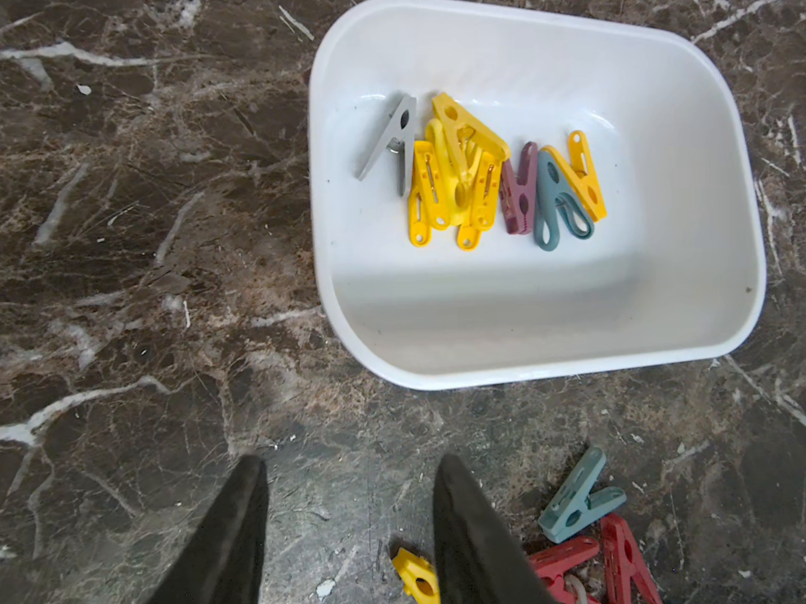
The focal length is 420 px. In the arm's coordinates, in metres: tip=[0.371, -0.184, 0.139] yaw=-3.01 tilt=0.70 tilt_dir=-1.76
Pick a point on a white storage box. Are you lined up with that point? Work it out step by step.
White storage box: pixel (501, 316)
Where the gripper would land if lowered straight down: (286, 396)
Gap right in the picture ≈ 0.126 m
Gap up in the picture ≈ 0.038 m
Picture right, in the arm's axes = (cos(yaw), sin(yaw)) = (cos(-3.01), sin(-3.01)) = (-0.991, -0.131)
Picture up, in the arm's axes = (-sin(yaw), cos(yaw)) = (0.131, -0.991)
Move = gap right × picture right + gap up × picture up = 0.126 × (-0.991, -0.131) + 0.038 × (0.131, -0.991) = (-0.120, -0.054) m
Target = tip + move = (0.371, -0.184) + (-0.120, -0.054) = (0.251, -0.238) m
Length of the move = √((-0.120)² + (-0.054)²) = 0.132 m
Lined up (within 0.02 m)? 0.132 ≥ 0.02, so no
